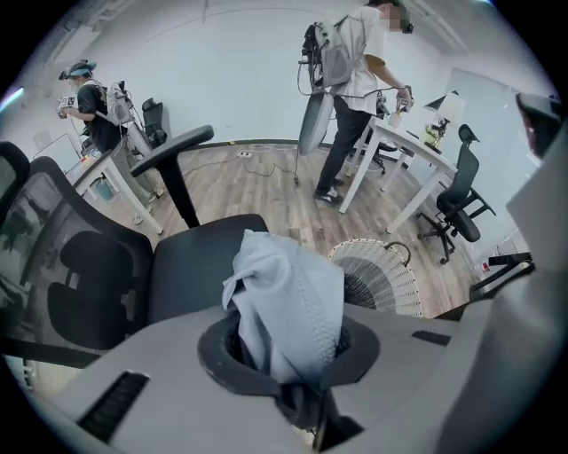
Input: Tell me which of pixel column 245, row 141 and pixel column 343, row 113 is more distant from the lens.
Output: pixel column 245, row 141
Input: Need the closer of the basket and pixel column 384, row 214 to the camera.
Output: That would be the basket.
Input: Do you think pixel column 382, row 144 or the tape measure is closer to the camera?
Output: I can't see the tape measure here.
